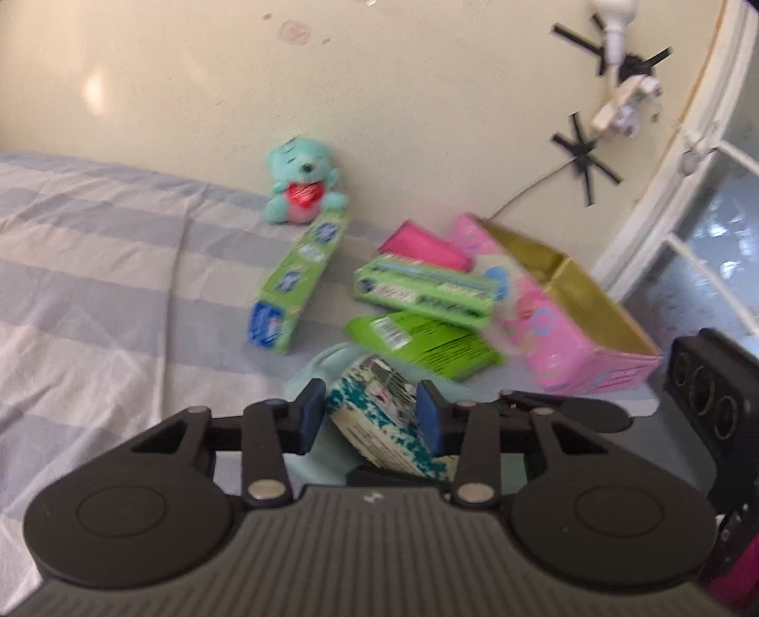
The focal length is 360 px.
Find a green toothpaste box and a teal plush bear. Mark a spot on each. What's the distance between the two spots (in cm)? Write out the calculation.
Green toothpaste box: pixel (283, 298), depth ≈ 21.9 cm
Teal plush bear: pixel (301, 168), depth ≈ 36.4 cm
Gap in the image plane ≈ 14.8 cm
Depth gap = 36.4 - 21.9 = 14.5 cm
Straight-line distance = sqrt(gap in the image plane^2 + depth gap^2) = sqrt(14.8^2 + 14.5^2) = 20.7 cm
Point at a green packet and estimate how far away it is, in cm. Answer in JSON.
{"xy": [451, 352], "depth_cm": 27.7}
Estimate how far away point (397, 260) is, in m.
0.352
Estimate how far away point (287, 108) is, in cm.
37.4
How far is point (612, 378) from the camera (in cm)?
36.8
